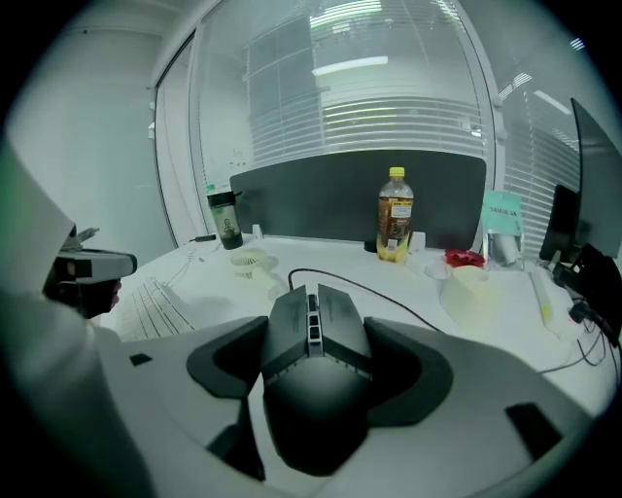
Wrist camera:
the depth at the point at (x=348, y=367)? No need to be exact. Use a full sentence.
In camera coordinates, the point at (x=348, y=367) has a depth of 0.07 meters.
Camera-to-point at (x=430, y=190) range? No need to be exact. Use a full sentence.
The distance from the camera to the point at (x=430, y=190) is 0.28 meters.
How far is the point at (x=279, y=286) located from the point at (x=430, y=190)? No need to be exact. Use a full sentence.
The segment joining the point at (x=279, y=286) and the point at (x=430, y=190) has a length of 0.39 meters.
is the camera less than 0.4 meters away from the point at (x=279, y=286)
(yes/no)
yes
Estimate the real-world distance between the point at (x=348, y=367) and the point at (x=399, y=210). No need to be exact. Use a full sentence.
distance from the point at (x=348, y=367) to the point at (x=399, y=210) is roughly 0.28 meters
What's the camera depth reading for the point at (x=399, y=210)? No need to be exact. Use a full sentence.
Relative to the camera, the point at (x=399, y=210) sits at a depth of 0.26 meters.
